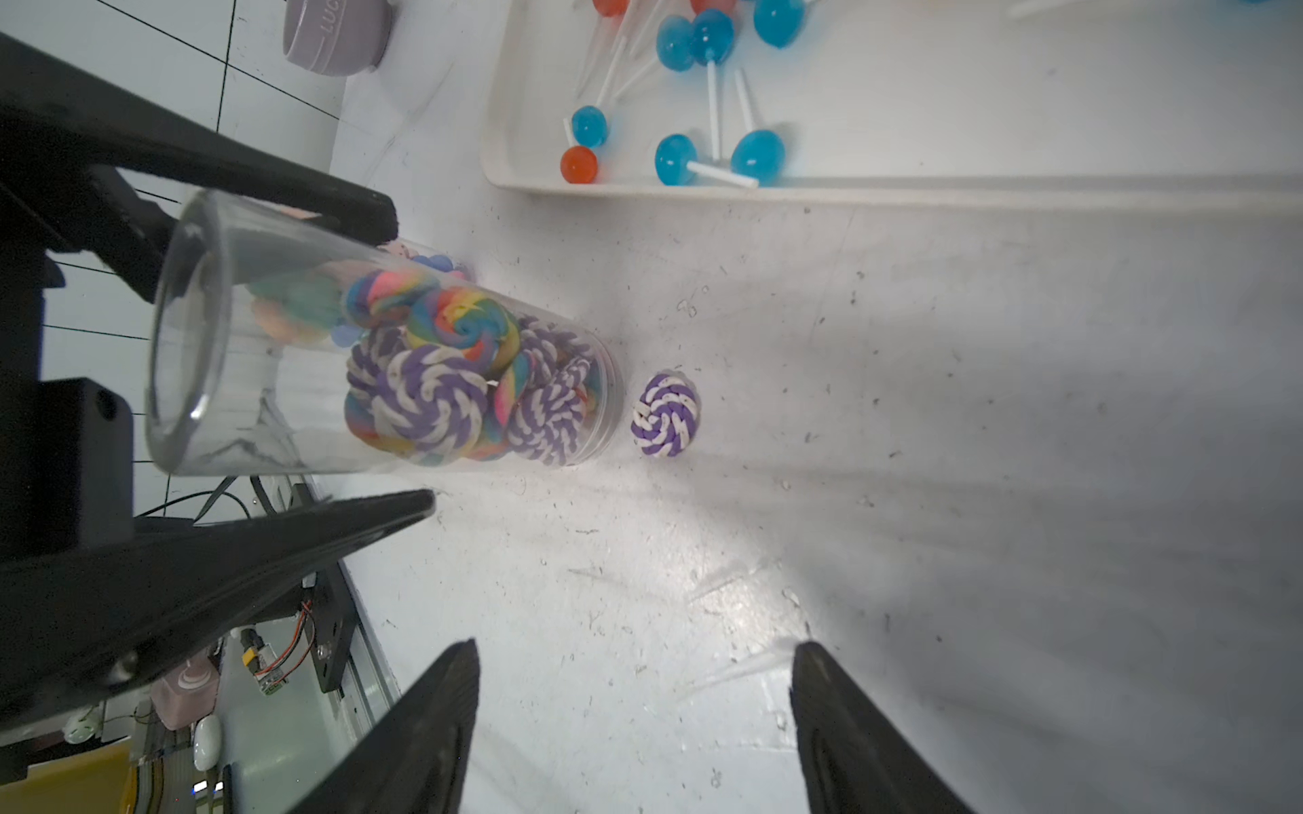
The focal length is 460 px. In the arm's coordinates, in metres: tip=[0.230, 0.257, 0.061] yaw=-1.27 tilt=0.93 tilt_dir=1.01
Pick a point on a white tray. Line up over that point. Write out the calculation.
White tray: at (1101, 103)
Going straight down, the gripper lands at: (747, 622)
Gap right in the image ≈ 0.084 m
Gap up in the image ≈ 0.103 m
Image right, in the arm's axes = (cos(yaw), sin(yaw)) = (cos(-1.27), sin(-1.27)) = (0.296, -0.955)
Image up, in the arm's axes = (-sin(yaw), cos(yaw)) = (0.955, 0.296)
Move = gap right × image right + gap up × image up = 0.084 × (0.296, -0.955) + 0.103 × (0.955, 0.296) = (0.123, -0.050) m
New position = tip + move = (0.230, 0.257) + (0.123, -0.050) = (0.353, 0.207) m
Distance to move = √(0.123² + (-0.050)²) = 0.133 m
Lined up to begin with (within 0.02 m)? 0.133 ≥ 0.02, so no
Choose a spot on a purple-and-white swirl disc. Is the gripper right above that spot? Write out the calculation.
Purple-and-white swirl disc: at (667, 411)
Going straight down, the gripper lands at: (747, 622)
Gap right in the image ≈ -0.024 m
Gap up in the image ≈ 0.060 m
Image right, in the arm's axes = (cos(yaw), sin(yaw)) = (cos(-1.27), sin(-1.27)) = (0.296, -0.955)
Image up, in the arm's axes = (-sin(yaw), cos(yaw)) = (0.955, 0.296)
Move = gap right × image right + gap up × image up = -0.024 × (0.296, -0.955) + 0.060 × (0.955, 0.296) = (0.050, 0.041) m
New position = tip + move = (0.230, 0.257) + (0.050, 0.041) = (0.280, 0.298) m
Distance to move = √(0.050² + 0.041²) = 0.065 m
Lined up (within 0.02 m)? 0.065 ≥ 0.02, so no
